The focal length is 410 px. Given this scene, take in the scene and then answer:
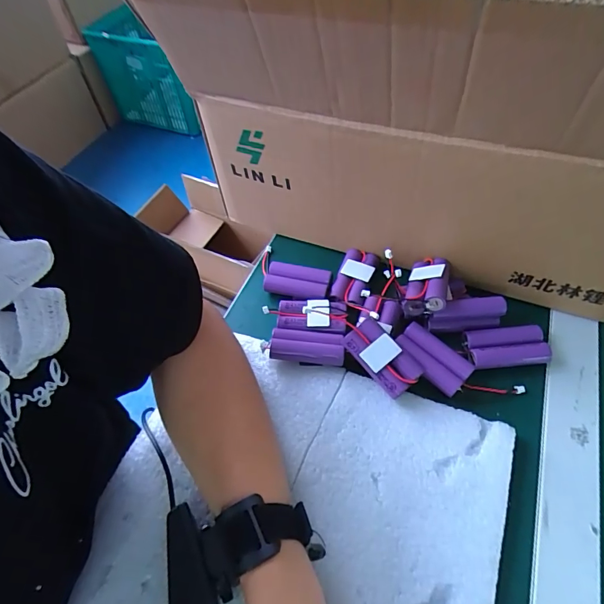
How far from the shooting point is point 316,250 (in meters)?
0.459

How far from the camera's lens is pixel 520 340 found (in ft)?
1.179

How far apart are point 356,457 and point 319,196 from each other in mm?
240

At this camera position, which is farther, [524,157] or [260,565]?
[524,157]

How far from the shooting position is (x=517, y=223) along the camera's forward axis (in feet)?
1.098

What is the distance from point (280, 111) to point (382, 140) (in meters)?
0.087

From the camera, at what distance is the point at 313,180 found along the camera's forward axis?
15.09 inches

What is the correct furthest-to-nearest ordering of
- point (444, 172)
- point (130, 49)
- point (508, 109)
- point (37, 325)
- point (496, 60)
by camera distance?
point (130, 49) > point (444, 172) > point (508, 109) > point (496, 60) > point (37, 325)

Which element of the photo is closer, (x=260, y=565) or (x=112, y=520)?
(x=260, y=565)

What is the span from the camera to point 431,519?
286 mm

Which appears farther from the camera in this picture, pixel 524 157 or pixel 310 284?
pixel 310 284

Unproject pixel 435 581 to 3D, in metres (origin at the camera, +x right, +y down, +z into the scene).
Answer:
(0.088, 0.184, 0.267)

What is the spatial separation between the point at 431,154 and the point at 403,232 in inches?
3.83

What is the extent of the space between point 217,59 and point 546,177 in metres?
0.262

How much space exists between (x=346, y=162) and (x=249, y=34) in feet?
0.401

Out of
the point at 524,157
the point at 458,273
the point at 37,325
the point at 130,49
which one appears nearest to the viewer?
the point at 37,325

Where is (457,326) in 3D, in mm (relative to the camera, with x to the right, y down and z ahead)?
(145, 22, 378)

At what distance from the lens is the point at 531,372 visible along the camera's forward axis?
0.355m

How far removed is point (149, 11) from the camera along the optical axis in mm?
292

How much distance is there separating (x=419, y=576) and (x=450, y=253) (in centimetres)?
26.7

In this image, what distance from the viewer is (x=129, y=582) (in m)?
0.267

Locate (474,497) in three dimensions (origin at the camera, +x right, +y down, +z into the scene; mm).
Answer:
(125, 141, 292)

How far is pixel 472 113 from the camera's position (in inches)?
10.47
